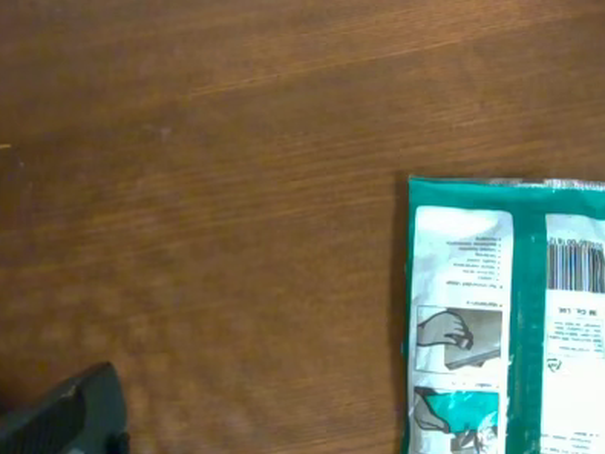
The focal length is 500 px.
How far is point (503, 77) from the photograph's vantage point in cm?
32.8

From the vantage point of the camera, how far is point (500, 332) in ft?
0.940

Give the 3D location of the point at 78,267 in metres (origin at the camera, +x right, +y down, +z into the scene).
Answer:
(-0.156, 0.028, 0.379)

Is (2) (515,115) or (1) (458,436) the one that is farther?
(2) (515,115)

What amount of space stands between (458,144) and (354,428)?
0.198 meters

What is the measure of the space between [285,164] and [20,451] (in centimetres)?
29.1

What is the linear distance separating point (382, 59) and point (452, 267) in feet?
0.522

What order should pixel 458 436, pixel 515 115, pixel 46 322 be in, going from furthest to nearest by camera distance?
pixel 46 322 → pixel 515 115 → pixel 458 436

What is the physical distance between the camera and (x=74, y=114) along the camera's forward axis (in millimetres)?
402

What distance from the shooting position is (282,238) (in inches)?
13.65

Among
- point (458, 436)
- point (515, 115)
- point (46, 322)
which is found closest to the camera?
point (458, 436)

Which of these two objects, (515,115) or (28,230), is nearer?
(515,115)

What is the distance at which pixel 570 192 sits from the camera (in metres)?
0.295

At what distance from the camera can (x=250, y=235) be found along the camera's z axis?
0.353 m

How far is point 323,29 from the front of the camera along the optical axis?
36.6 centimetres

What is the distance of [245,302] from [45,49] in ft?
0.855

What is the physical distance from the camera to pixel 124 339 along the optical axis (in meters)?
0.362

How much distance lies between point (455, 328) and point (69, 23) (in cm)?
37.5

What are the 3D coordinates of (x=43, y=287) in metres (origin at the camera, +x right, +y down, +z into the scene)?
(-0.181, 0.043, 0.383)

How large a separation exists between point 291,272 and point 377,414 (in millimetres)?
107

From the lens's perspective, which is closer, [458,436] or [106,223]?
[458,436]

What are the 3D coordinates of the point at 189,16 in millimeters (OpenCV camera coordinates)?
(-86, -162, 394)

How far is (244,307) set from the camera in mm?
345
